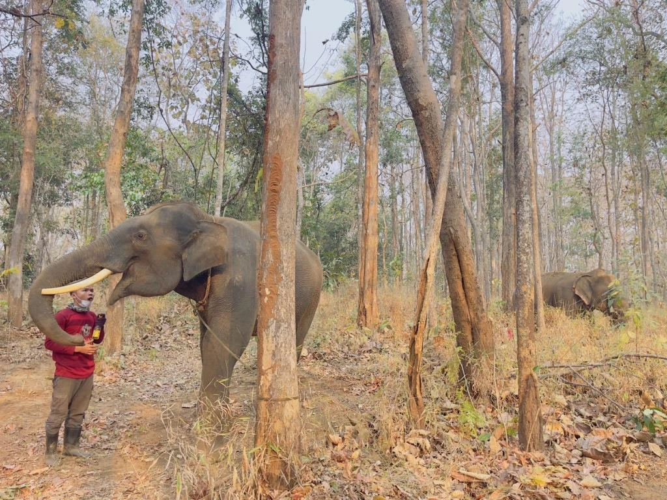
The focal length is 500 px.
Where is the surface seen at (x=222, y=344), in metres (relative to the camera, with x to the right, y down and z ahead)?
(-1.12, 0.95, 5.05)

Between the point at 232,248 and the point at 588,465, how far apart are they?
13.1ft

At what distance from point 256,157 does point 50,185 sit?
33.8ft

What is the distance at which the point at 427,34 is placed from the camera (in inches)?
466

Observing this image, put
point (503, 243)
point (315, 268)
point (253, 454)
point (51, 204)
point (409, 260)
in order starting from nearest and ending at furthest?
point (253, 454)
point (315, 268)
point (503, 243)
point (51, 204)
point (409, 260)

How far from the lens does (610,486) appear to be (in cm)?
384

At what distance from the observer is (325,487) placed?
3.52 metres

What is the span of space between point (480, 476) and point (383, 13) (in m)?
4.89

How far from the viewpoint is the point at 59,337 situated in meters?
4.45

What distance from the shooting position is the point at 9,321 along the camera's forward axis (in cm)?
1148

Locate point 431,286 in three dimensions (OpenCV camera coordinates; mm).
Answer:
(891, 335, 4543)

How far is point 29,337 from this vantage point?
11.5 meters

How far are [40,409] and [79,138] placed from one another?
15.9 m

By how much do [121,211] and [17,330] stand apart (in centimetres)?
507

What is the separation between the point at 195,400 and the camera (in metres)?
6.23

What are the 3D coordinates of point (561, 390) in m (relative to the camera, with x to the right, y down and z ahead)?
(2.56, 1.58, 5.61)

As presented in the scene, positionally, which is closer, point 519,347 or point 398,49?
point 519,347

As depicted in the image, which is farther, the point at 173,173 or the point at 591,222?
the point at 591,222

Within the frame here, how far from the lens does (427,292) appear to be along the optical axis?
14.9 ft

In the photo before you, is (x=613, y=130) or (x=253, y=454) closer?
(x=253, y=454)

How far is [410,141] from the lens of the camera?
27531 millimetres

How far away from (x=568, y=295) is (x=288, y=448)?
13670 millimetres

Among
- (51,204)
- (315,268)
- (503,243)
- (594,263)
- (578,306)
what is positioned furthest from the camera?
(594,263)
